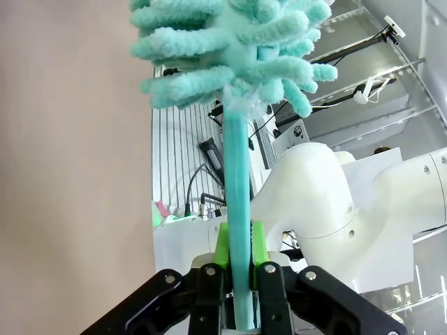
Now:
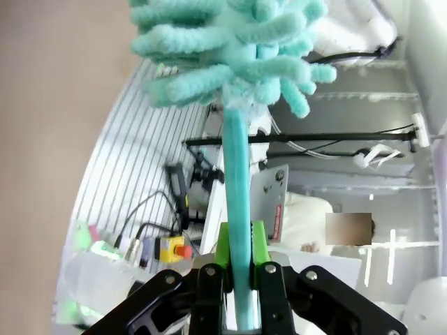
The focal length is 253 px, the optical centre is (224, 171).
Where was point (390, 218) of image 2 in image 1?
[407, 150]
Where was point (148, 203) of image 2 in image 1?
[197, 179]
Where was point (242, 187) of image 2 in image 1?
moved
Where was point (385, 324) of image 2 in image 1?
on the gripper
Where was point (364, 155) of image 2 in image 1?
[362, 91]
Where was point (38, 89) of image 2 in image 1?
[94, 64]
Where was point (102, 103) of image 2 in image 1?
[145, 76]
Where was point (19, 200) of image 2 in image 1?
[103, 151]
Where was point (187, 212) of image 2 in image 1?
hidden
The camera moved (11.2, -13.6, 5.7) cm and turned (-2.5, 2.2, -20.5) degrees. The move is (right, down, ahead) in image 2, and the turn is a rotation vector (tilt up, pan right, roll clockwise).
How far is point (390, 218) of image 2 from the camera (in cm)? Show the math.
In image 1: (407, 150)
Lens distortion: too large to triangulate
Depth by eye ≈ 233.3 cm
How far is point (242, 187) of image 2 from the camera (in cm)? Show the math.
In image 1: it moved, so can't triangulate
Depth by eye ≈ 10.7 cm
